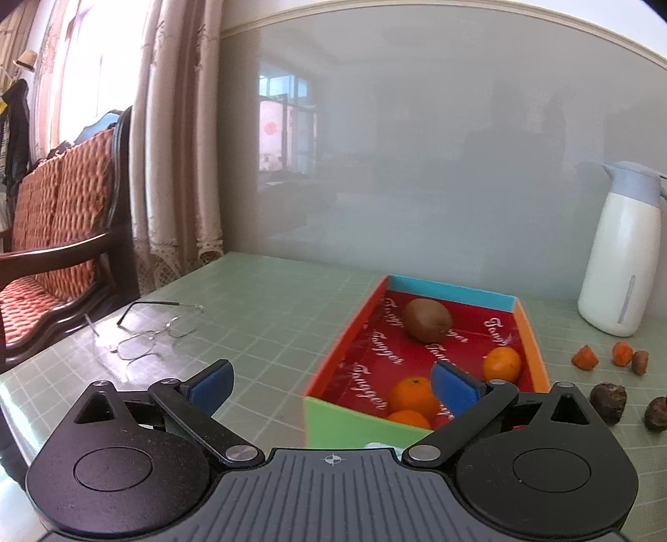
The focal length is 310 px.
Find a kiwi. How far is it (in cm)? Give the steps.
Location: (428, 320)
Opposite edges: (416, 340), (436, 301)
Size in the image = sqrt((436 - 416)^2 + (340 - 301)^2) = 44 px
Actual size: about 4.8 cm
Depth = focal length * actual size / size in the image = 310 * 4.8 / 44 = 33.8 cm
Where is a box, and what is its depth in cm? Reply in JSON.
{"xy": [421, 355], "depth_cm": 31.3}
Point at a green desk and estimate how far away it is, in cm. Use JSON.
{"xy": [271, 317], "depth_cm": 38.1}
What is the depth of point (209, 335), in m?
0.334
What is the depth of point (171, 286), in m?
0.456
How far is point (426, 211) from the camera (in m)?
0.510
